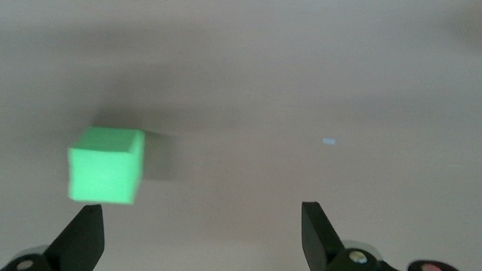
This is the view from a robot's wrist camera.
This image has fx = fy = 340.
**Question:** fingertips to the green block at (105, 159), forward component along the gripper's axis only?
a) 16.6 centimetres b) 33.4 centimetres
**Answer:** a)

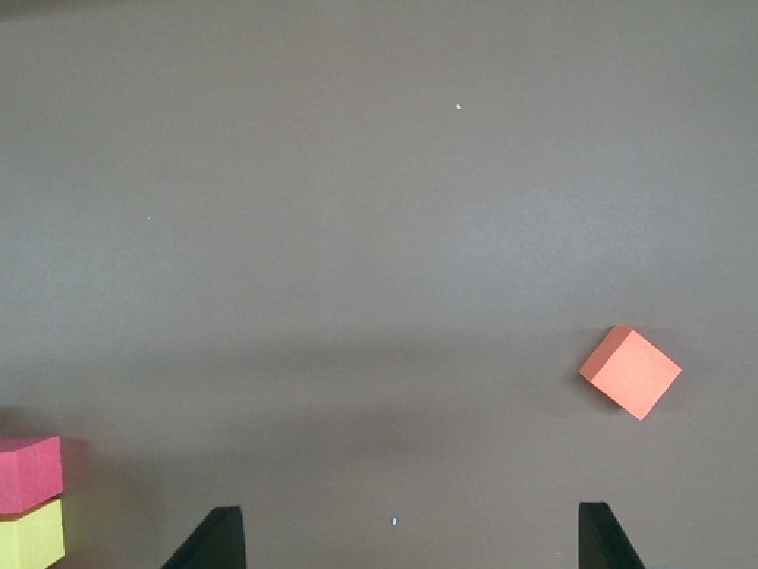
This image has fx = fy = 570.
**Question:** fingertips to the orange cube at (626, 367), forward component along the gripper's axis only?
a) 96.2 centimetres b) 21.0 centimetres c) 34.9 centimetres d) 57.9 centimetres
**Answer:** c)

